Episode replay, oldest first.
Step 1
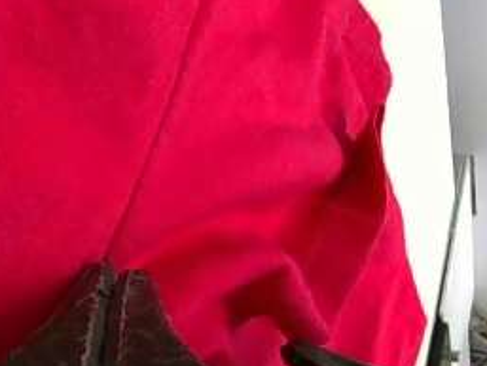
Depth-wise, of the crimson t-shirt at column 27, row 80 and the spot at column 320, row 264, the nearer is the crimson t-shirt at column 27, row 80.
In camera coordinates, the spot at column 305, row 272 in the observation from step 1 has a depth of 234 millimetres.
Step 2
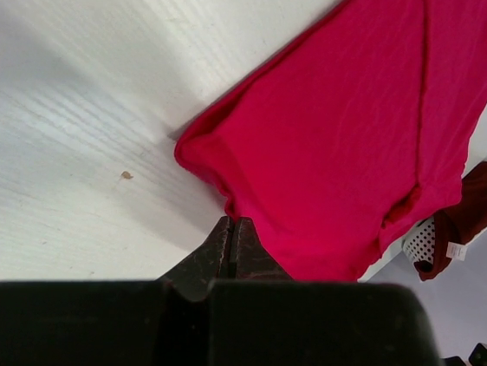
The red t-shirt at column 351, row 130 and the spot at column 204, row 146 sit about 142 millimetres from each other.
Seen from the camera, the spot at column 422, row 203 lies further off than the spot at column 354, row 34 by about 356 millimetres.
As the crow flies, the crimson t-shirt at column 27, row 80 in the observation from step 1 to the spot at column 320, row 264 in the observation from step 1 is 143 millimetres.
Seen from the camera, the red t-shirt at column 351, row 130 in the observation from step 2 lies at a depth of 273 millimetres.
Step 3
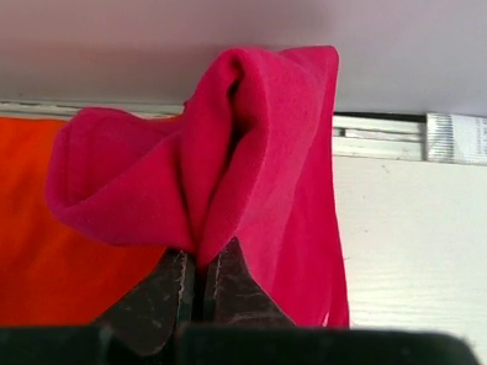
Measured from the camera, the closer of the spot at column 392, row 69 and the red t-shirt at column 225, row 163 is the red t-shirt at column 225, row 163.
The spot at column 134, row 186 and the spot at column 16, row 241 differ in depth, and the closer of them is the spot at column 134, row 186.
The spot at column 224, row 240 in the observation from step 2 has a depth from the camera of 112 millimetres.
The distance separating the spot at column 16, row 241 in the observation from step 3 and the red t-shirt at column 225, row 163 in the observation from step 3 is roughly 217 millimetres.
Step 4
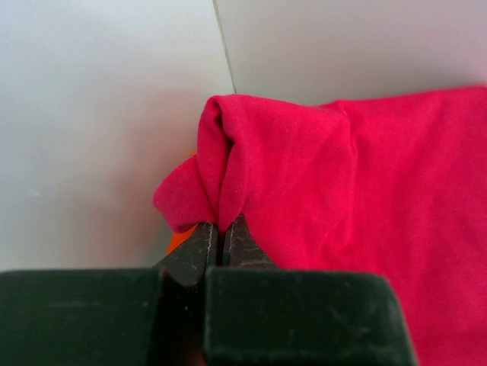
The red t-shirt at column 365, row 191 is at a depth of 210 millimetres.
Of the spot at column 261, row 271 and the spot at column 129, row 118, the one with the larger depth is the spot at column 129, row 118.
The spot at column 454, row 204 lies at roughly 205 millimetres from the camera.
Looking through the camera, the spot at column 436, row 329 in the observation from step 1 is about 649 millimetres away.
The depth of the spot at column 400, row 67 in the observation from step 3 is 340 millimetres.
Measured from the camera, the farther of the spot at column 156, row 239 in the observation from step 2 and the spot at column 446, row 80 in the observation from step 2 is the spot at column 446, row 80 in the observation from step 2.
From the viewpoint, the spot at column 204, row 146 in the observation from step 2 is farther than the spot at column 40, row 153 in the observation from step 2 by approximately 42 millimetres.
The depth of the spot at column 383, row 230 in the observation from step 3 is 372 millimetres.
